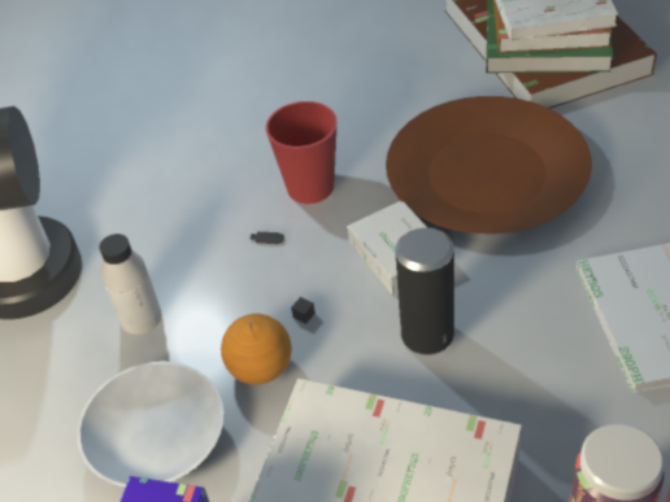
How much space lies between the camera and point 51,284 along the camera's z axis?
3.494ft

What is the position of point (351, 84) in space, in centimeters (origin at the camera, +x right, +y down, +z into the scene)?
(2.0, -21.2, 129.7)

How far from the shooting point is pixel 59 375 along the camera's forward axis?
1.022 meters

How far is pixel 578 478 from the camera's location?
79.8cm

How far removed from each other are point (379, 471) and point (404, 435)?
4.1cm

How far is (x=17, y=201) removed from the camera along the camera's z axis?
97.9 cm

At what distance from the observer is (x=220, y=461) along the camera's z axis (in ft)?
3.073

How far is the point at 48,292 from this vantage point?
106.6cm

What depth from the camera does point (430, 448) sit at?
86.1 centimetres

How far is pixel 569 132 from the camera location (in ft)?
3.834

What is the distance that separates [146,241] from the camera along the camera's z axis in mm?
1140

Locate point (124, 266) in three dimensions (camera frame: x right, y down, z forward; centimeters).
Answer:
(-20.7, 1.5, 98.4)

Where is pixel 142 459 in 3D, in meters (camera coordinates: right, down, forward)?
(-0.182, 0.197, 0.940)
